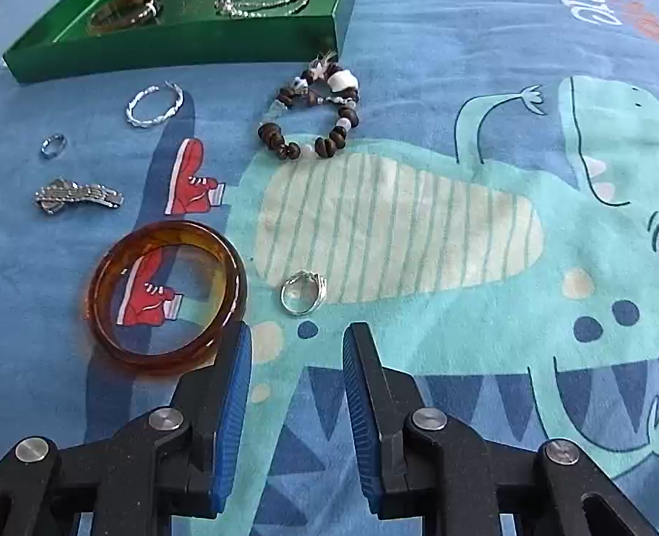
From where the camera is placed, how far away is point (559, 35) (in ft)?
0.85

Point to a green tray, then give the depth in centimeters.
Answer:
(171, 57), 27.5 centimeters

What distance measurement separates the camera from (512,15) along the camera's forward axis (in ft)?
0.91

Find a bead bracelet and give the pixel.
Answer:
[311,122]

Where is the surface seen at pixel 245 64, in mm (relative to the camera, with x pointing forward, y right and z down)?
(270, -55, -134)

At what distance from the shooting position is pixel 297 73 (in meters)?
0.26

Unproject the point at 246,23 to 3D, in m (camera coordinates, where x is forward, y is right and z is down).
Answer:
(0.246, -0.051, -0.152)

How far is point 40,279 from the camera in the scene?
8.15 inches

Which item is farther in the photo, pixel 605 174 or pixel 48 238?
pixel 48 238

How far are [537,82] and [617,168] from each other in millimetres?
75

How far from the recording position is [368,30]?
0.28m

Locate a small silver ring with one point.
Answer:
(301, 293)

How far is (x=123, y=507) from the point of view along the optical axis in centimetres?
5.4

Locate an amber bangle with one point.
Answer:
(168, 293)

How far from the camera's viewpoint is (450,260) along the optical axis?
18.7 centimetres

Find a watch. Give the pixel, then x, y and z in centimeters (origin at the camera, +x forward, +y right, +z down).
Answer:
[78, 197], at (22.3, -14.3, -3.8)

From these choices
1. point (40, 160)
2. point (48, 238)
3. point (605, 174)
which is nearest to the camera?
point (605, 174)

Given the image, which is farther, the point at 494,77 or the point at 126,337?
the point at 494,77

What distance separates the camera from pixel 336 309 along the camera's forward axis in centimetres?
18.4

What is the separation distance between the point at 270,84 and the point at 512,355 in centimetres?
20.6

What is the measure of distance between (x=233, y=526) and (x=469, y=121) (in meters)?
0.22

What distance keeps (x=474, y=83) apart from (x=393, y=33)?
7.7 centimetres
